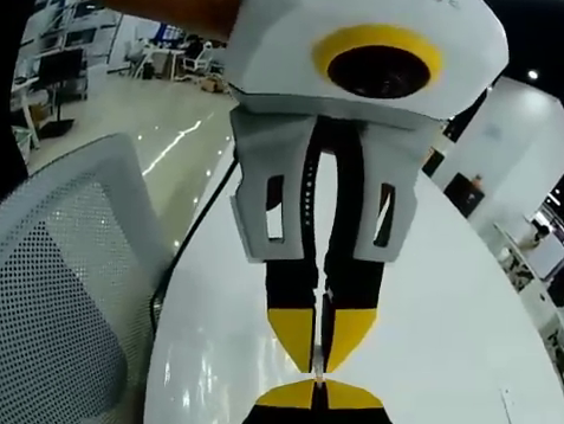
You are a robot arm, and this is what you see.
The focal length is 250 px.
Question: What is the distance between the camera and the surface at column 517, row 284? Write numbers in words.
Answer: One hundred eighty-four centimetres

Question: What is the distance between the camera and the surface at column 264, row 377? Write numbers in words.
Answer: Twenty centimetres

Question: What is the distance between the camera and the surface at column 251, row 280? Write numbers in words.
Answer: Thirty centimetres

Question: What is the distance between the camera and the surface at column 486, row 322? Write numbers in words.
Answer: Forty-two centimetres

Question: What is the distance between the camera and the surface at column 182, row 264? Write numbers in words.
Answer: Twenty-eight centimetres

